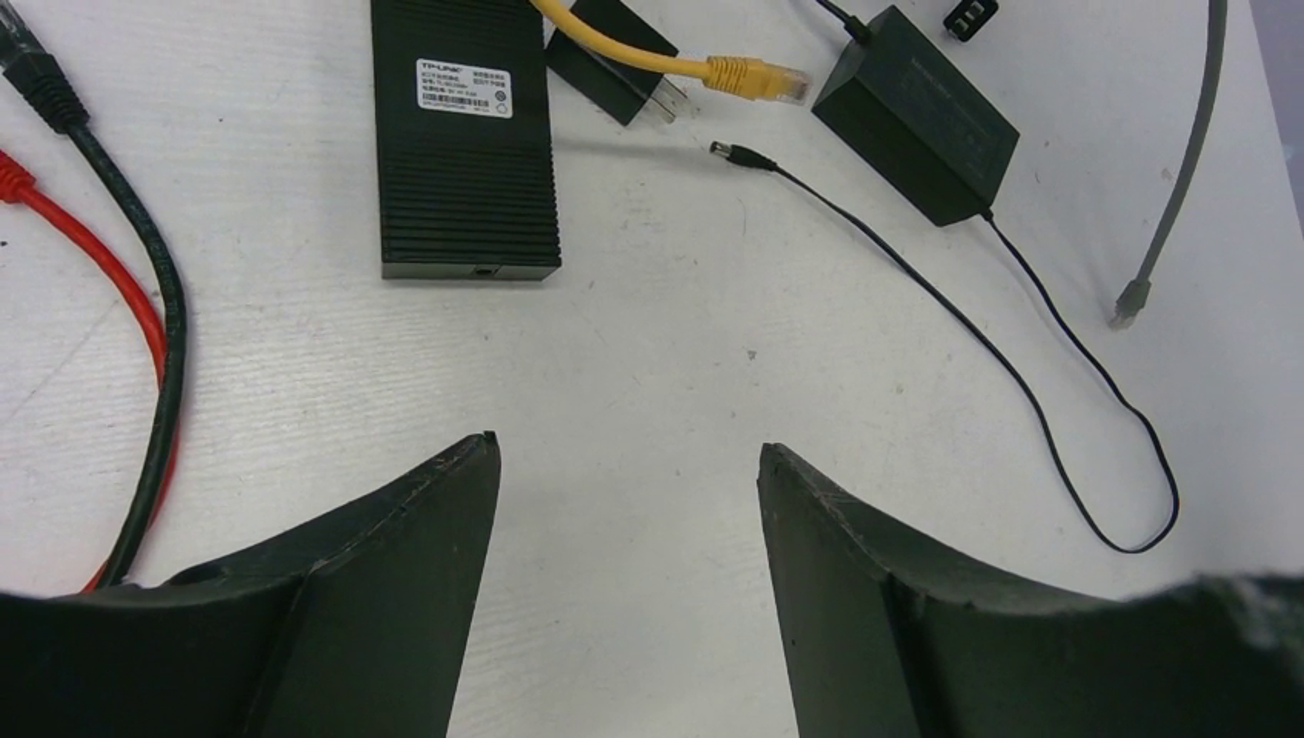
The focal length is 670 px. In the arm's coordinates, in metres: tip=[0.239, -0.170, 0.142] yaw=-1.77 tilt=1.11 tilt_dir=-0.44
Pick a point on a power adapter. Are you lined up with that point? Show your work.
Power adapter: pixel (898, 103)
Spot straight below the gripper: (499, 468)
Error right in the image ~ 0.183 m
Error up in the image ~ 0.185 m
Image right, in the arm's axes = (cos(yaw), sin(yaw)) = (cos(-1.77), sin(-1.77)) = (-0.198, -0.980)
Image up, in the arm's axes = (-sin(yaw), cos(yaw)) = (0.980, -0.198)
Move = error right * image right + error up * image up = 0.183 * (-0.198, -0.980) + 0.185 * (0.980, -0.198) = (0.145, -0.216) m
Goal = tip + move = (0.239, -0.170) + (0.145, -0.216) = (0.384, -0.386) m
Length of the move = sqrt(0.145**2 + (-0.216)**2) = 0.260 m
Lined up (within 0.02 m)? 0.260 >= 0.02, so no
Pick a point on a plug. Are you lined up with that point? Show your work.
Plug: pixel (626, 88)
Spot straight below the gripper: (499, 468)
Error right in the image ~ 0.044 m
Error up in the image ~ 0.167 m
Image right, in the arm's axes = (cos(yaw), sin(yaw)) = (cos(-1.77), sin(-1.77)) = (-0.198, -0.980)
Image up, in the arm's axes = (-sin(yaw), cos(yaw)) = (0.980, -0.198)
Move = error right * image right + error up * image up = 0.044 * (-0.198, -0.980) + 0.167 * (0.980, -0.198) = (0.155, -0.076) m
Goal = tip + move = (0.239, -0.170) + (0.155, -0.076) = (0.394, -0.246) m
Length of the move = sqrt(0.155**2 + (-0.076)**2) = 0.173 m
Lined up (within 0.02 m)? 0.173 >= 0.02, so no
